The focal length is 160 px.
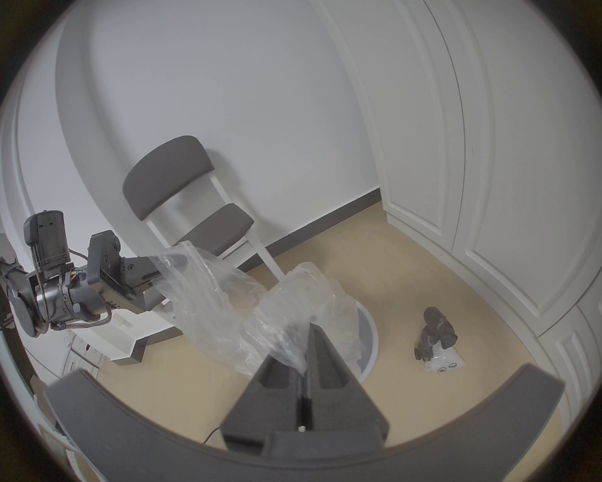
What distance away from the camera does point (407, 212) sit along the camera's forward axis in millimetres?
592

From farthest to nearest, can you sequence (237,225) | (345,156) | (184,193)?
(345,156) > (184,193) > (237,225)

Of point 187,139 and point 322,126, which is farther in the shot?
point 322,126

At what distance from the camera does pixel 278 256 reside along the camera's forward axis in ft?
3.223

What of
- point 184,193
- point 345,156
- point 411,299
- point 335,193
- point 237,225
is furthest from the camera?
point 335,193

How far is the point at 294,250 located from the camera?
96.5 centimetres

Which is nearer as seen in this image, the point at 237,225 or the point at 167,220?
the point at 237,225

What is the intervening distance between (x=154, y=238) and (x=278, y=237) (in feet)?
2.155

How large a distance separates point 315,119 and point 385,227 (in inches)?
25.16

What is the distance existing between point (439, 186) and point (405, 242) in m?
0.348

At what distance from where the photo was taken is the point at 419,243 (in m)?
0.615

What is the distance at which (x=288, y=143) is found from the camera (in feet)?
2.248

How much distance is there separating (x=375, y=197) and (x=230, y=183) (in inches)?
33.35

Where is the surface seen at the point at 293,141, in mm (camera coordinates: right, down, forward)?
(-36, -466, 685)

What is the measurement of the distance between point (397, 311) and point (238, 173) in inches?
34.09

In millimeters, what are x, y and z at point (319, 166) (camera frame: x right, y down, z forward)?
(99, -383, 780)

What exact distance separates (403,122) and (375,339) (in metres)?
0.563

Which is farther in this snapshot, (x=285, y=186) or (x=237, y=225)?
(x=285, y=186)

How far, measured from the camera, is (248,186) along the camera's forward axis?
0.747m

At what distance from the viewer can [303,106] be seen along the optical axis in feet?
1.980

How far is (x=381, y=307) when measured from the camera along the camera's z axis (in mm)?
507

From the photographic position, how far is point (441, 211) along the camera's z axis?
0.403m

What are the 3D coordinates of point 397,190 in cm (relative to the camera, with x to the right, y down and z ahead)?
(39.4, -20.7, 58.2)
